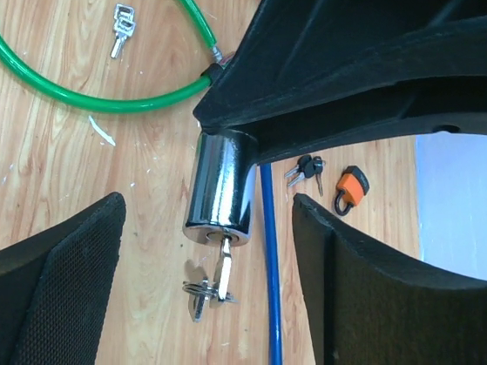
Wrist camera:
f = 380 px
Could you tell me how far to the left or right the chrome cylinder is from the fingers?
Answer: Right: 0.6 centimeters.
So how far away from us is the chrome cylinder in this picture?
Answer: 13.4 centimeters.
